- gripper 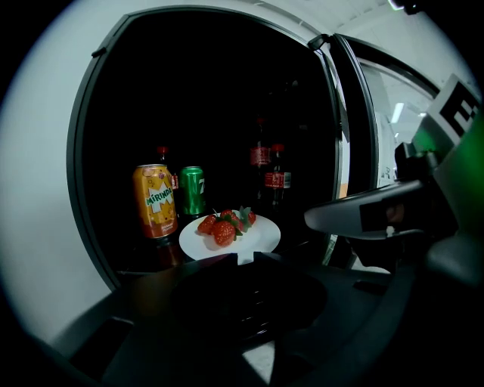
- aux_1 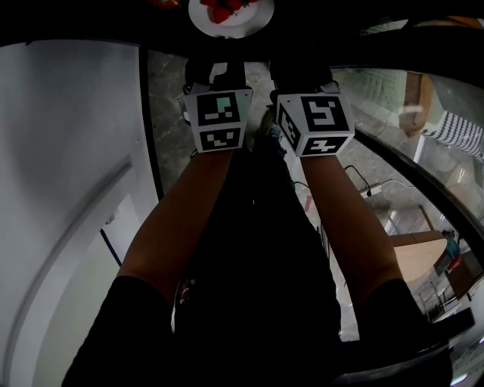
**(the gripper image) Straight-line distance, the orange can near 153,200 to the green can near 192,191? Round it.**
10cm

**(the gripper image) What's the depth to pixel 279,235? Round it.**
15cm

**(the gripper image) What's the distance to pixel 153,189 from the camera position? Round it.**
13cm

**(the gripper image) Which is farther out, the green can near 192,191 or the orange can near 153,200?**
the green can

